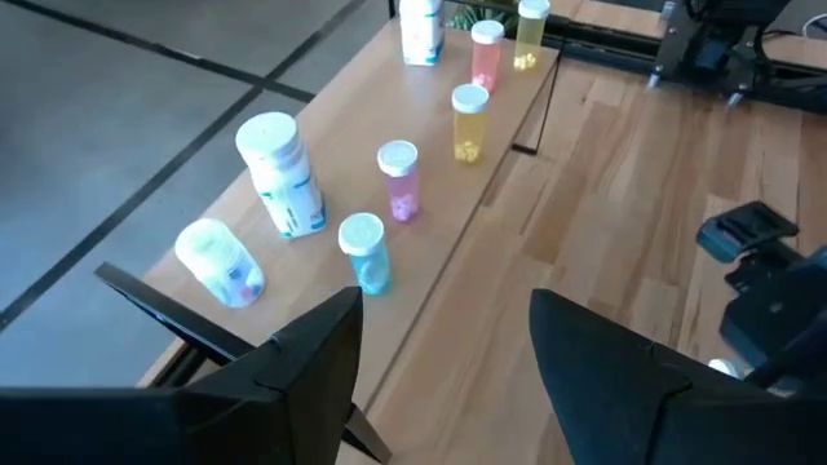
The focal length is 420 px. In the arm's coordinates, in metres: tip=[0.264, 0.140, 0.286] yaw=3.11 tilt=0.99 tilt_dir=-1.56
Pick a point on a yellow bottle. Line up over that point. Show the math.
Yellow bottle: at (469, 97)
Where the gripper would land: below the image
Error right in the image ≈ 0.022 m
Error up in the image ≈ 0.214 m
Image right, in the arm's axes = (cos(yaw), sin(yaw)) = (cos(3.11), sin(3.11)) = (-1.000, 0.032)
Image up, in the arm's axes = (-sin(yaw), cos(yaw)) = (-0.032, -1.000)
Move = error right × image right + error up × image up = 0.022 × (-1.000, 0.032) + 0.214 × (-0.032, -1.000) = (-0.029, -0.213) m
New position = tip + move = (0.264, 0.140) + (-0.029, -0.213) = (0.235, -0.073) m
Length of the move = √((-0.029)² + (-0.213)²) = 0.215 m
Lined up already (within 0.02 m)? 0.215 ≥ 0.02, so no
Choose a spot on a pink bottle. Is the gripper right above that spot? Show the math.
Pink bottle: at (397, 154)
Where the gripper would land: below the image
Error right in the image ≈ -0.029 m
Error up in the image ≈ 0.158 m
Image right, in the arm's axes = (cos(yaw), sin(yaw)) = (cos(3.11), sin(3.11)) = (-1.000, 0.032)
Image up, in the arm's axes = (-sin(yaw), cos(yaw)) = (-0.032, -1.000)
Move = error right × image right + error up × image up = -0.029 × (-1.000, 0.032) + 0.158 × (-0.032, -1.000) = (0.024, -0.159) m
New position = tip + move = (0.264, 0.140) + (0.024, -0.159) = (0.288, -0.019) m
Length of the move = √(0.024² + (-0.159)²) = 0.161 m
Lined up (within 0.02 m)? 0.161 ≥ 0.02, so no
